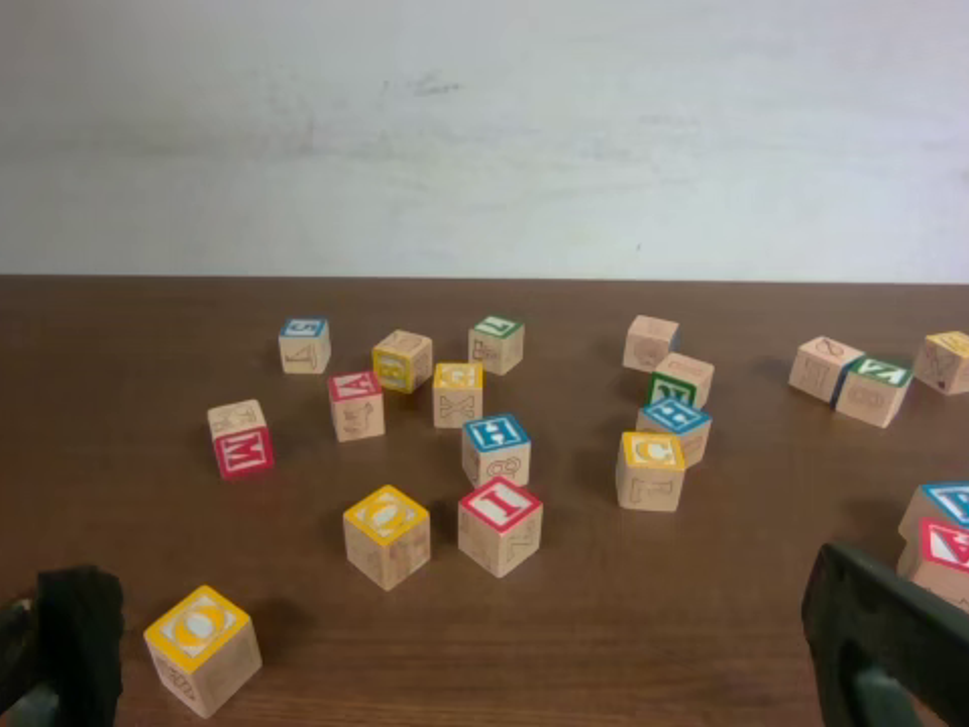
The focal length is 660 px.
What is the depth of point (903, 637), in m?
0.071
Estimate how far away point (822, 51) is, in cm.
52.0
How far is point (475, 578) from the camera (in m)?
0.317
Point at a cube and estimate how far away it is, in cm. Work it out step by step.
Location: (503, 511)
Edges: (468, 494), (530, 555)
Size in the image = √((530 - 468)² + (555 - 494)²) = 87 px
True size ≈ 4.3 cm
Distance = focal length · true size / size in the image = 660 · 4.3 / 87 = 32.6 cm
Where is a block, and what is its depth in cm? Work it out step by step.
Location: (202, 643)
Edges: (166, 685), (242, 609)
Size in the image = √((242 - 166)² + (685 - 609)²) = 107 px
True size ≈ 4.1 cm
Distance = focal length · true size / size in the image = 660 · 4.1 / 107 = 25.3 cm
